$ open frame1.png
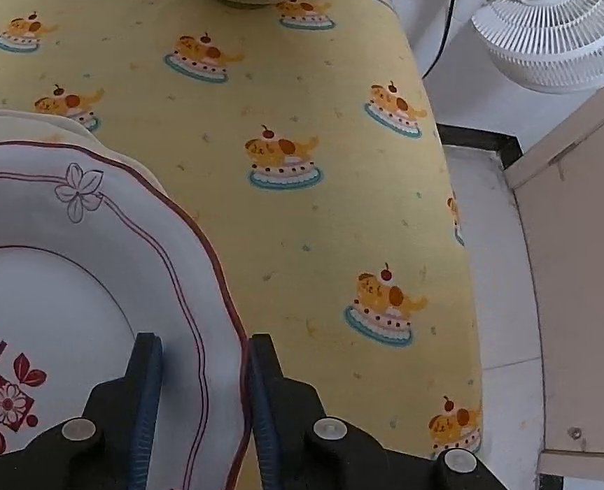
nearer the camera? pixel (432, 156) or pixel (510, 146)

Looks like pixel (432, 156).

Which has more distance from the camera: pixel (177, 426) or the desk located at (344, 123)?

Farther: the desk located at (344, 123)

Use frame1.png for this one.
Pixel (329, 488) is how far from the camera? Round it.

Its depth is about 7 centimeters.

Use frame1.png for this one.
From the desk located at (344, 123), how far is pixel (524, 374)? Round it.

Estimated: 111 centimeters.

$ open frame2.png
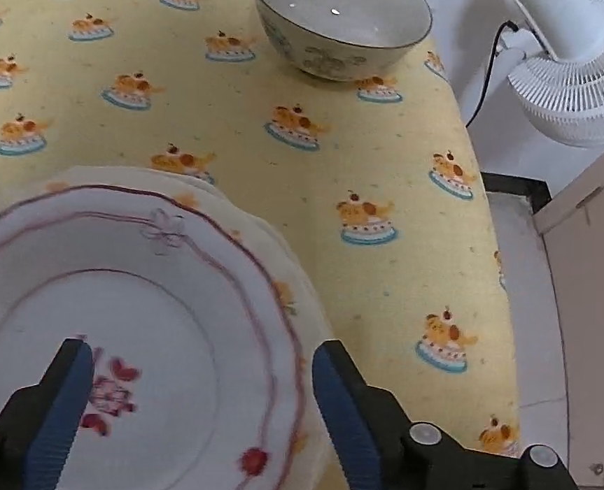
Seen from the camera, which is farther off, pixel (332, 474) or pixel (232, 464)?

Pixel (332, 474), I'd say.

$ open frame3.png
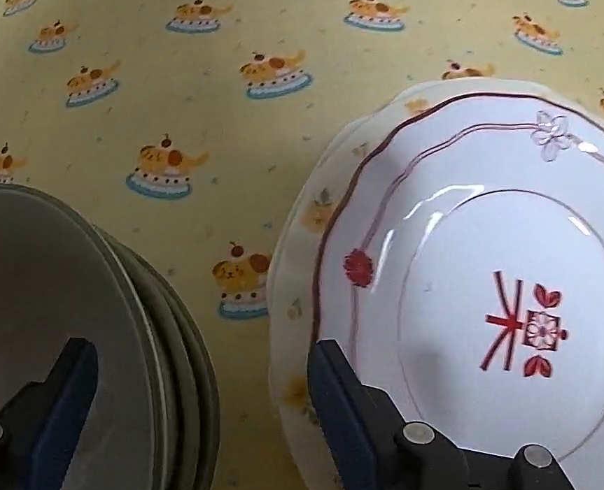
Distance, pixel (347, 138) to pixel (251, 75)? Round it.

Somewhere around 9 centimeters.

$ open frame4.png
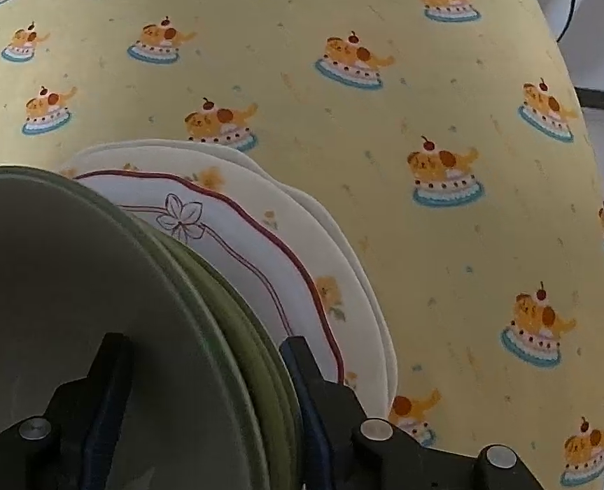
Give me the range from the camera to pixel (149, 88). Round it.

About 22 centimeters from the camera.

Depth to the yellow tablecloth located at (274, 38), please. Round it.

It's roughly 23 centimeters from the lens.

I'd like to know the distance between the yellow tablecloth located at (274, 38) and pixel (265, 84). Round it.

My estimate is 3 centimeters.

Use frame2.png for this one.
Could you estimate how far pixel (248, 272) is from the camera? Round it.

Roughly 18 centimeters.

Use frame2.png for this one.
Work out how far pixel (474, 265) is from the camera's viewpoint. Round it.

Close to 27 centimeters.

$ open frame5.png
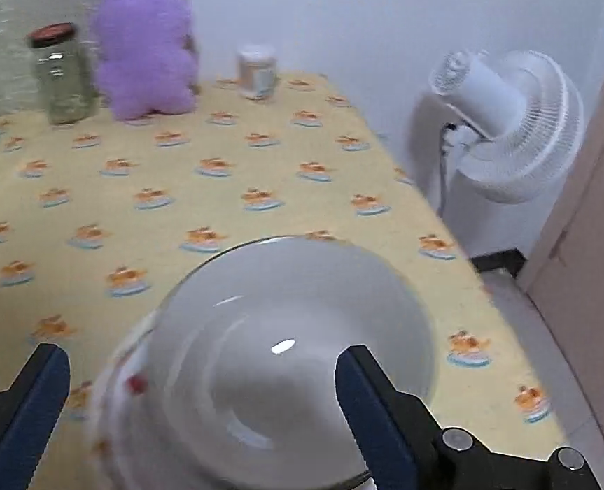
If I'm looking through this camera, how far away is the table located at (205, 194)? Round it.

Maybe 45 centimeters.

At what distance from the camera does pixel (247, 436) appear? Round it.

17 centimeters from the camera.

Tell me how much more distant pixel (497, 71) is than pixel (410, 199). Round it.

It's 17 centimeters deeper.

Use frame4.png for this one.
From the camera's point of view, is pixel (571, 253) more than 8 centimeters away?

yes

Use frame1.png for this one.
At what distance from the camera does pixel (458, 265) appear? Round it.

Roughly 23 centimeters.

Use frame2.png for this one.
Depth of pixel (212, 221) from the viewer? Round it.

About 19 centimeters from the camera.

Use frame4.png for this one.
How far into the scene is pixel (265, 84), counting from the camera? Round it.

22 centimeters or so.

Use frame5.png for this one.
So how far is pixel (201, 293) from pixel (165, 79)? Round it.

About 42 centimeters.

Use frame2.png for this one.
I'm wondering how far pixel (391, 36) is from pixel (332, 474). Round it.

That's roughly 28 centimeters.

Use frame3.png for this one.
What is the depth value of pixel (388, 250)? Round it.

That's 15 centimeters.

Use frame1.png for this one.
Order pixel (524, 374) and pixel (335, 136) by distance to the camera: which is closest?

Closer: pixel (335, 136)

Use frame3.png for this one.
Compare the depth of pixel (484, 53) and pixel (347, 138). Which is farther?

It would be pixel (484, 53).

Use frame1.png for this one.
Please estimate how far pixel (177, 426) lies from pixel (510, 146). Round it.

About 134 centimeters, straight-line.

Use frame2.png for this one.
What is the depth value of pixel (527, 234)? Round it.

Its depth is about 122 centimeters.

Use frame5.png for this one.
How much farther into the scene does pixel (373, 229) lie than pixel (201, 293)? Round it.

Something like 23 centimeters.

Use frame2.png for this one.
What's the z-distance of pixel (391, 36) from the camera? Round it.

Somewhere near 29 centimeters.

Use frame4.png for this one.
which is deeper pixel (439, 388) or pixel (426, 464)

My answer is pixel (439, 388).

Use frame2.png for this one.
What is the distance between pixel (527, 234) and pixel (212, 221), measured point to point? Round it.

128 centimeters or so.

